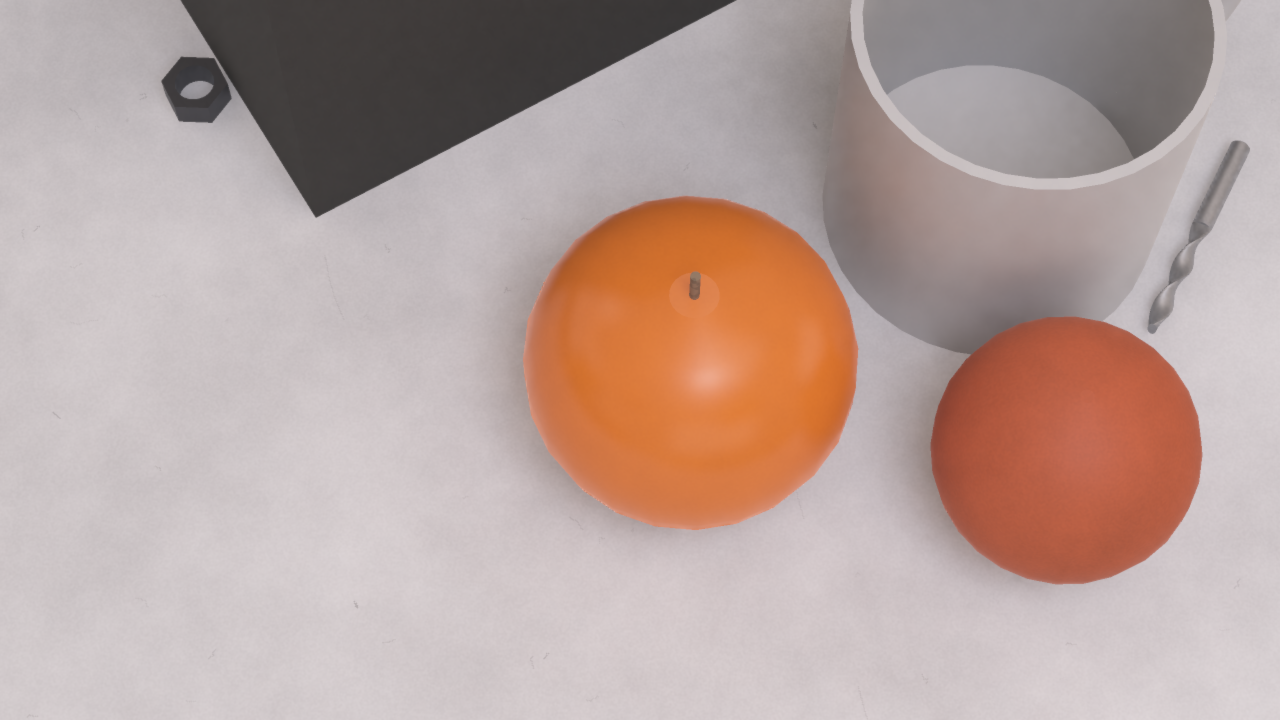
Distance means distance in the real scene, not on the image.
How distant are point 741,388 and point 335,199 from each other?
5.98 inches

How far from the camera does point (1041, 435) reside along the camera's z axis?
61.3 cm

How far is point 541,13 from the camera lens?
26.86 inches

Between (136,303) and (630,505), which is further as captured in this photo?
(136,303)

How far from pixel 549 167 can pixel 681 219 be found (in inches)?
3.77

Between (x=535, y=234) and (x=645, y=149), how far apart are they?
0.040 meters

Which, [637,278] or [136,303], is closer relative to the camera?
[637,278]

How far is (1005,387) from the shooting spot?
0.621m

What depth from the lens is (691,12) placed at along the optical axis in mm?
728

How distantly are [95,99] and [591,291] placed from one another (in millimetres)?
183

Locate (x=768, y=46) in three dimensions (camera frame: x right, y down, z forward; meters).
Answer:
(0.036, -0.089, 0.731)

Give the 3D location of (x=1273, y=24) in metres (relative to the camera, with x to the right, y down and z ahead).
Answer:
(0.180, -0.095, 0.735)

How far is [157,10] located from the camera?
734mm

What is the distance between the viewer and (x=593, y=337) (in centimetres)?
61.5

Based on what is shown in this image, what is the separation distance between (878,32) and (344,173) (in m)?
0.148

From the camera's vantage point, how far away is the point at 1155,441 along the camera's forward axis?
615 mm

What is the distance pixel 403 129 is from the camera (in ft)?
2.274

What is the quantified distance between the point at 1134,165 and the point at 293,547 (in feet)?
0.768

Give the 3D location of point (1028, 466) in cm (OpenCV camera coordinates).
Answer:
(9.2, 2.5, 61.4)

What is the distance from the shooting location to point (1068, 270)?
25.49 inches

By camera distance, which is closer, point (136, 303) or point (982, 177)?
point (982, 177)
